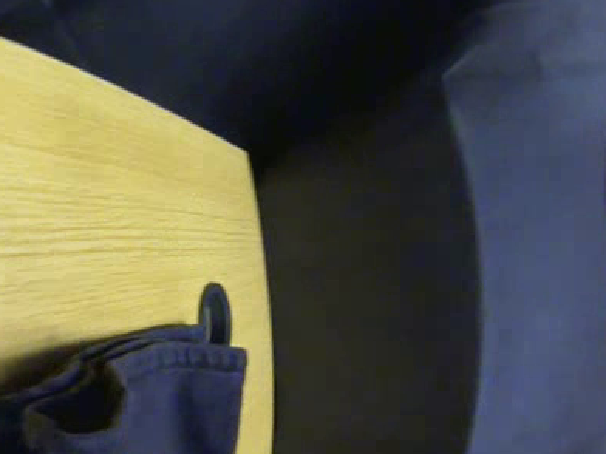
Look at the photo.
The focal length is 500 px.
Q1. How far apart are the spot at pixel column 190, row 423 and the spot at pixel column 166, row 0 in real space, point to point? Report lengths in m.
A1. 0.455

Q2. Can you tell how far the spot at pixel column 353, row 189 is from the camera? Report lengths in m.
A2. 0.420

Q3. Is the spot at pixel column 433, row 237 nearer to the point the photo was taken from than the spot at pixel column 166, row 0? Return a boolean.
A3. true

